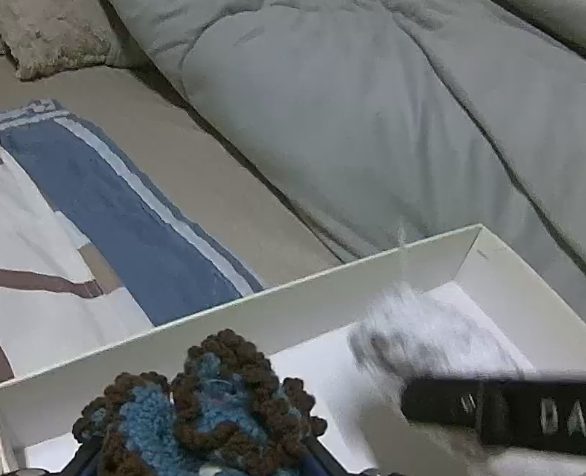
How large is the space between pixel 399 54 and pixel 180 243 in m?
0.25

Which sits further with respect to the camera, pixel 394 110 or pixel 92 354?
pixel 394 110

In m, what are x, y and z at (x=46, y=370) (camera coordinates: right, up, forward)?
(-0.094, -0.050, 0.190)

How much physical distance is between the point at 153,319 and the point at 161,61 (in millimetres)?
315

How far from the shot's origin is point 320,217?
1.346ft

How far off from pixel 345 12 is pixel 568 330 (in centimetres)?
34.4

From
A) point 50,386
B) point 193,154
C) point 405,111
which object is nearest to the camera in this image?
point 50,386

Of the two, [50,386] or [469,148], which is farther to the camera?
[469,148]

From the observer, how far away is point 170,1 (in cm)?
48.1

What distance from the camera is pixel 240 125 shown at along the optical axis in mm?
453

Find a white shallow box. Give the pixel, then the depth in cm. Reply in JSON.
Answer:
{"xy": [134, 353], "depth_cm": 21.7}

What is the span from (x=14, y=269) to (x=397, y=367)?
214 mm

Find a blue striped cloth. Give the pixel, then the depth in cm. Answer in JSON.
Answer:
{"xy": [119, 215], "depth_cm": 34.7}

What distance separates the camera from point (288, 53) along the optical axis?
1.453 ft

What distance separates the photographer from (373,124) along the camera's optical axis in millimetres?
397

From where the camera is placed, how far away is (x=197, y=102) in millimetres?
490

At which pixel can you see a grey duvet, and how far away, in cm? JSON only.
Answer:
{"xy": [352, 11], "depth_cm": 49.2}

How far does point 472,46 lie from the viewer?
0.42 metres

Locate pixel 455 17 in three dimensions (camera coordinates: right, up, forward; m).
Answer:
(0.153, 0.205, 0.458)

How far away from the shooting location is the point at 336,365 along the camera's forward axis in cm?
29.0
